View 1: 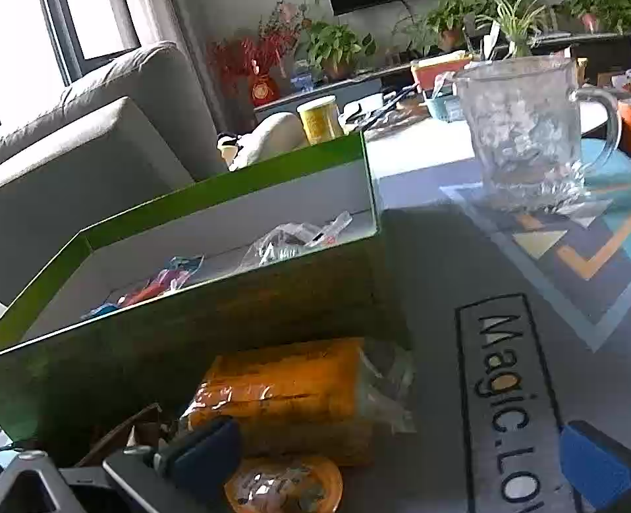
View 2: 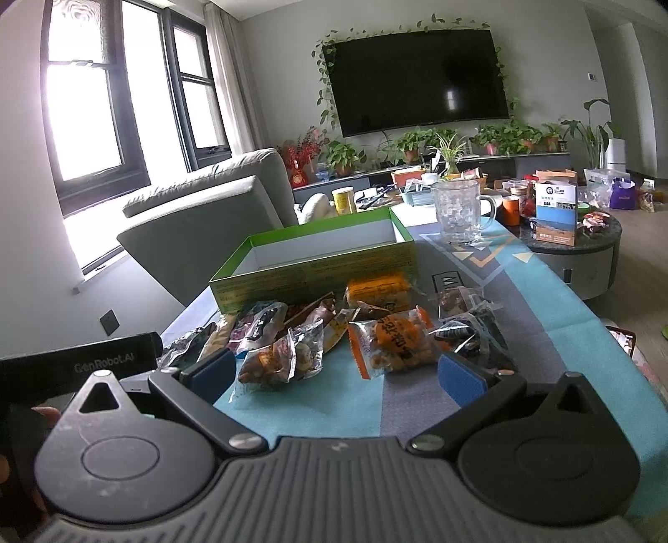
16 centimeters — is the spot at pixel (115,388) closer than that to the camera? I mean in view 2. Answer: Yes
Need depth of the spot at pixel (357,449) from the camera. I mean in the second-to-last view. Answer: 17.1 centimeters
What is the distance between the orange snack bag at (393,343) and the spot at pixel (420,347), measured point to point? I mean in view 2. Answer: 2.4 centimeters
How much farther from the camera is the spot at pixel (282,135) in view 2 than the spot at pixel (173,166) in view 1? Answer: 187.9 centimeters
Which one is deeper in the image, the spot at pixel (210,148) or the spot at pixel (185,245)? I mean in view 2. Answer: The spot at pixel (210,148)
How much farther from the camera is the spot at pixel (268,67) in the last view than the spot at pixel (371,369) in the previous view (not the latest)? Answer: 212.5 centimeters
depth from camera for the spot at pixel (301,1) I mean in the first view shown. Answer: 233.5 centimeters
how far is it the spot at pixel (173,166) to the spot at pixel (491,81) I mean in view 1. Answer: 54.1 centimeters
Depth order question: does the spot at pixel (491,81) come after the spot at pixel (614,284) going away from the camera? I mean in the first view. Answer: Yes
